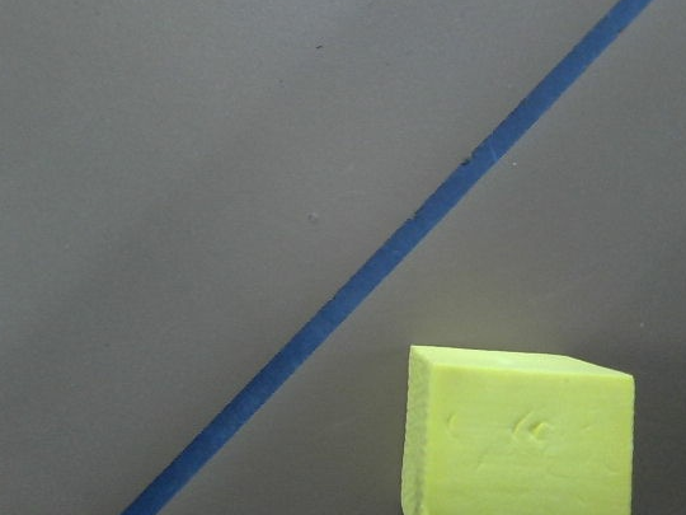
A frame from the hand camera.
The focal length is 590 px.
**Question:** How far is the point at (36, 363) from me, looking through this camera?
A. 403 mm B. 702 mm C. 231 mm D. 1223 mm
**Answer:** C

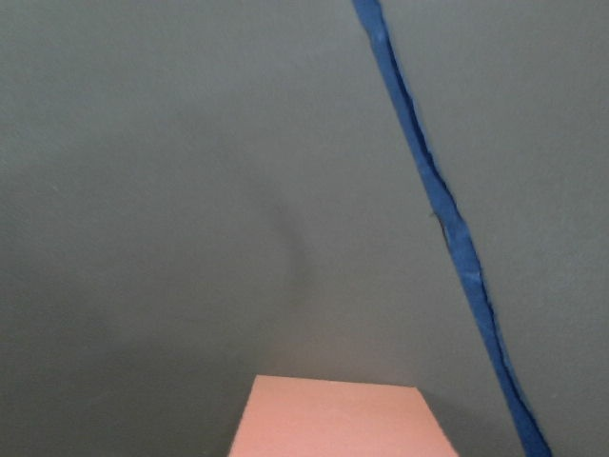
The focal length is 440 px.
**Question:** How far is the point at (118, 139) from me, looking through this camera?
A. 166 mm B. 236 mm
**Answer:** A

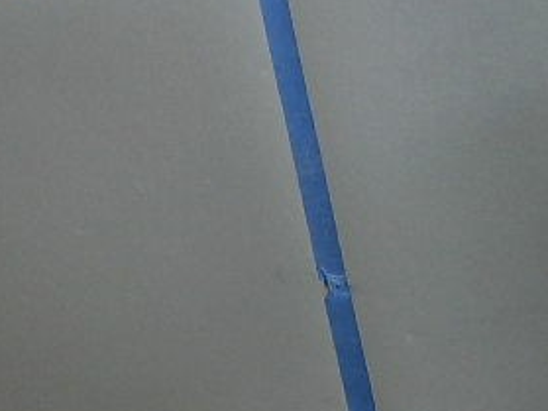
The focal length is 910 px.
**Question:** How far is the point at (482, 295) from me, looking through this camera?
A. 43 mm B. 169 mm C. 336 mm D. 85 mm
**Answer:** C

